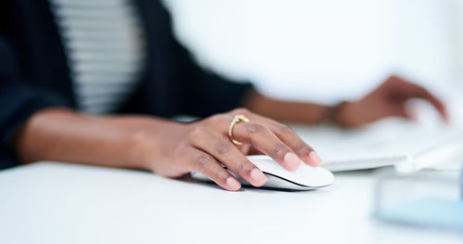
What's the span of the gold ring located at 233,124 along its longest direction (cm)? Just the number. 2.1
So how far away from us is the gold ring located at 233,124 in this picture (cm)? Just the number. 50.6
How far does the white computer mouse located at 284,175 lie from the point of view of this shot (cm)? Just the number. 47.3
